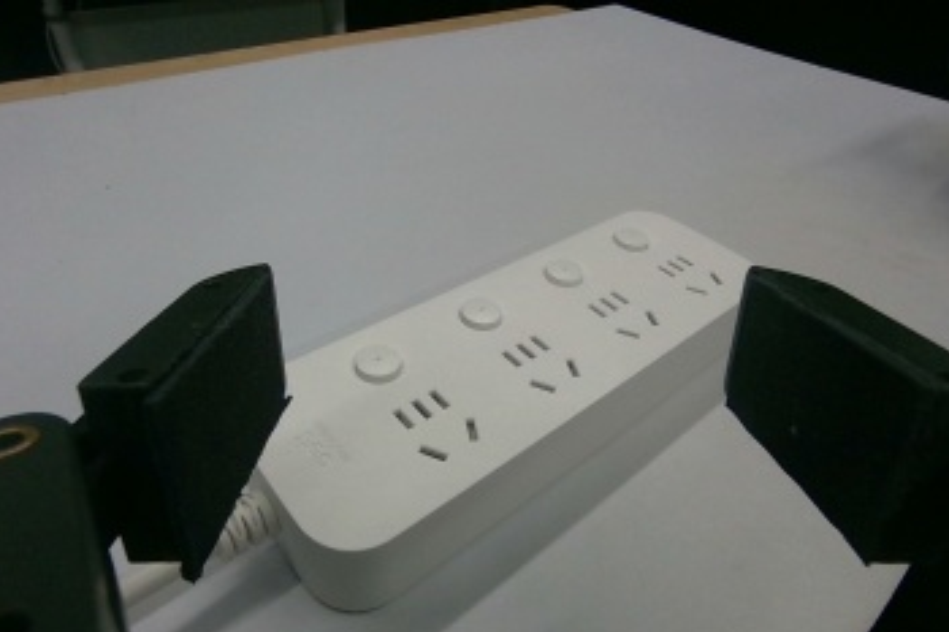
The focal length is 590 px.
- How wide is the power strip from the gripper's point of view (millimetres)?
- 73 millimetres
